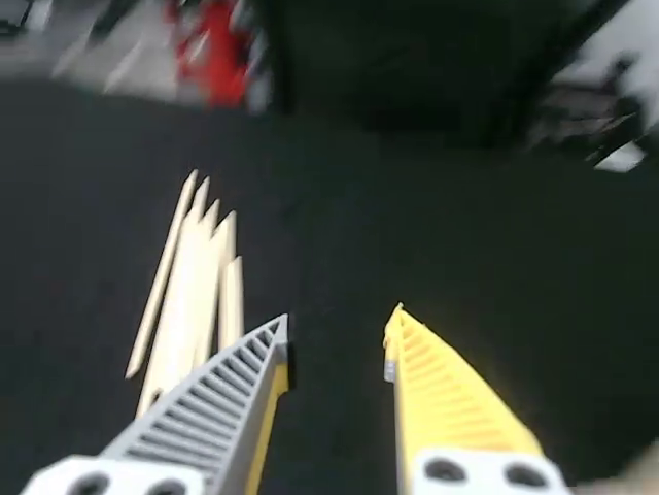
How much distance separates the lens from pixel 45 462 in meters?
0.282

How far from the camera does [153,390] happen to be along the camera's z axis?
12.03 inches

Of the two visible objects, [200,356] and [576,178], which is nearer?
[200,356]

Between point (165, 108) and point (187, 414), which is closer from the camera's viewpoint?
point (187, 414)

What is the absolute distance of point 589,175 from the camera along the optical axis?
0.411 meters

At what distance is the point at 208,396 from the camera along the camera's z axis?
0.093 metres

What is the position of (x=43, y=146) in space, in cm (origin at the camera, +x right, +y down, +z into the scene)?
(-24.4, -8.4, 41.7)

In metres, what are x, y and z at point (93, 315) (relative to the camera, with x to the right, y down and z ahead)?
(-0.160, 0.052, 0.333)

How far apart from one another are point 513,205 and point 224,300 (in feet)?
0.813

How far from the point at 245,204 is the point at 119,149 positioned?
0.430ft

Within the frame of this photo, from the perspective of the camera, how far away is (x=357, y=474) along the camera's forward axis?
11.04 inches

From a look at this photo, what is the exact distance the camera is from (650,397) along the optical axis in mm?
308

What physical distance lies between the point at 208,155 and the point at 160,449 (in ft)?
1.190

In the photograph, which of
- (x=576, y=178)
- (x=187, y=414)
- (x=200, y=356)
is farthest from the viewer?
(x=576, y=178)

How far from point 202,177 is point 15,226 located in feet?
0.491

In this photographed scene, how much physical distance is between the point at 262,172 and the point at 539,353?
0.844ft

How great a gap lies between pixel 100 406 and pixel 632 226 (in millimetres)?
421

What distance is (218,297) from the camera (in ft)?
1.122

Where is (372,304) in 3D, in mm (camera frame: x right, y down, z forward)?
(39, 46, 341)

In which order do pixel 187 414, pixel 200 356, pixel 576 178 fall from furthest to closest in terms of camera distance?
pixel 576 178, pixel 200 356, pixel 187 414

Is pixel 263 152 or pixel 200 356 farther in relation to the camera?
pixel 263 152

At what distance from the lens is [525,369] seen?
0.318m

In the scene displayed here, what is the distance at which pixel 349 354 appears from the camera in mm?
320
